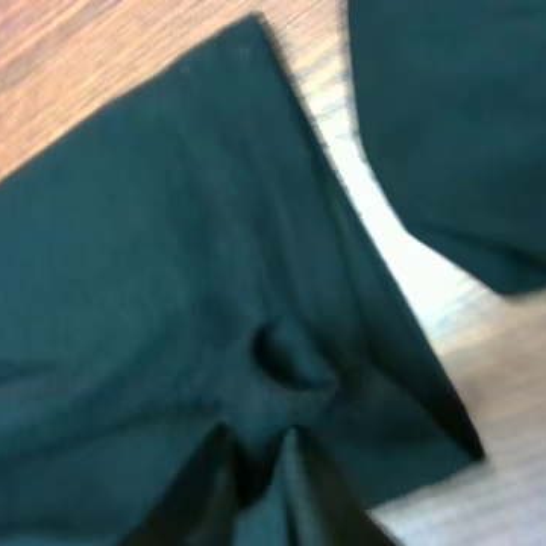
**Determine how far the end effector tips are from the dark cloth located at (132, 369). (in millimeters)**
126

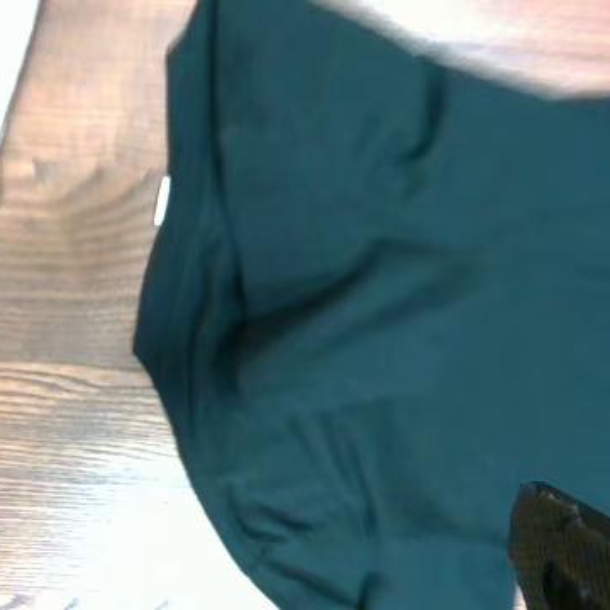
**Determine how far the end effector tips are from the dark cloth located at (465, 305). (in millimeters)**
293

